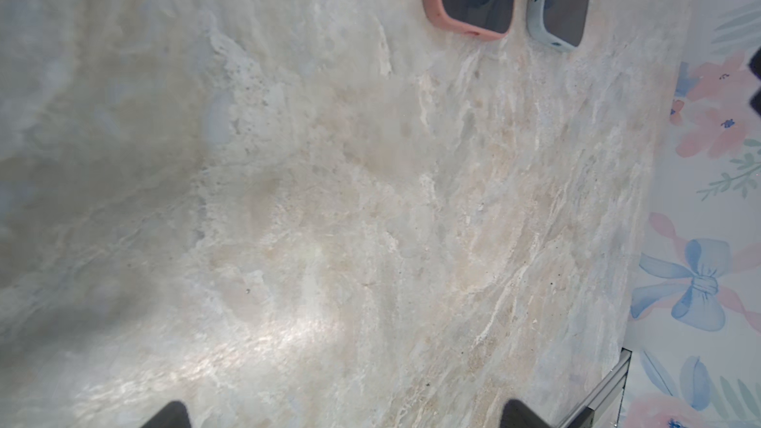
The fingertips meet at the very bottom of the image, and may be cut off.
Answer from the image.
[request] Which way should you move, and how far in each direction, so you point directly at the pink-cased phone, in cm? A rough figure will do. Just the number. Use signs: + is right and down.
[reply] (5, -10)
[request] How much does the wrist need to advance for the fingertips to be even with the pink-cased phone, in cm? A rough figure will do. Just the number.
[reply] 14
